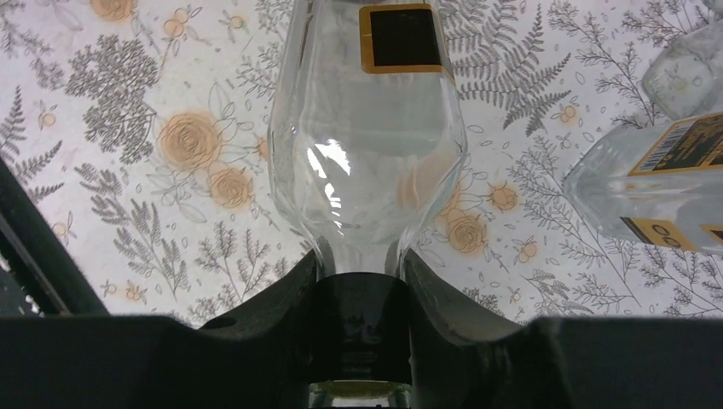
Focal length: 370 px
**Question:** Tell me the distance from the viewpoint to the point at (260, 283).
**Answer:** 10.2in

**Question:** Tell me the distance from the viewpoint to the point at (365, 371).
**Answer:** 3.8in

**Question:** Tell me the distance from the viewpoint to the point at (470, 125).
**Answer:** 10.7in

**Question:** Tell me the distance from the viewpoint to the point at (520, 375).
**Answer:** 1.7in

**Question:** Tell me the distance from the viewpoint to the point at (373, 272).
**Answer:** 4.4in

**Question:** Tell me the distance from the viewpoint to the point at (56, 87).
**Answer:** 9.5in

